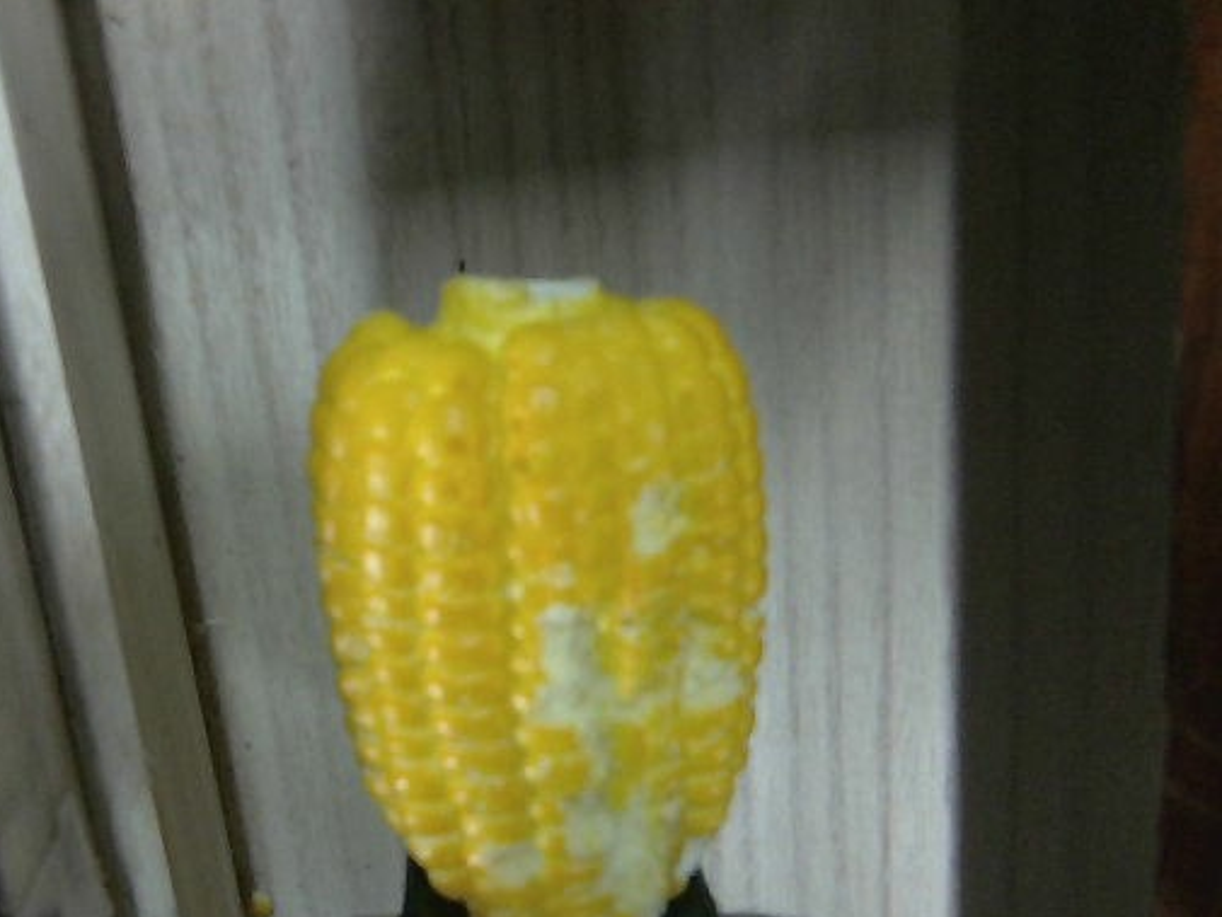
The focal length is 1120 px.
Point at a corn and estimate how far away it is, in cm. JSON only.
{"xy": [535, 463], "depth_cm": 10.4}
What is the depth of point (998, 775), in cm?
20.8
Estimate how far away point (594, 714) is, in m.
0.11
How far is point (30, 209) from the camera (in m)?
0.14
